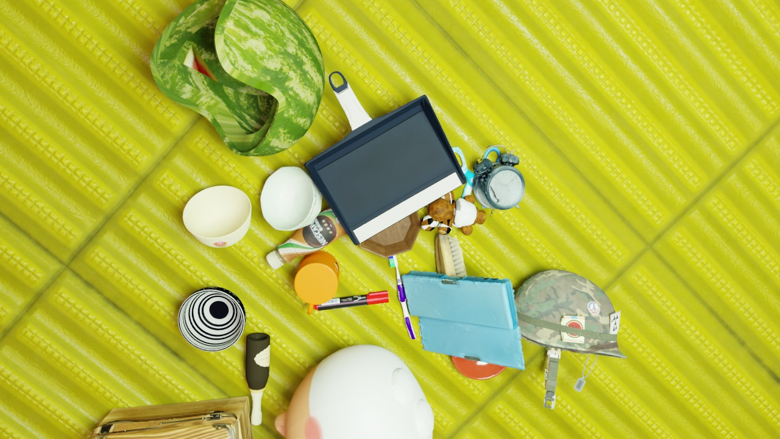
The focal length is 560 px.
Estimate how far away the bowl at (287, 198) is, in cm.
101.5
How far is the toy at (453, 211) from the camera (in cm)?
104.3
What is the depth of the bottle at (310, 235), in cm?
104.0
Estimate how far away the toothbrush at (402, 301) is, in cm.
109.6
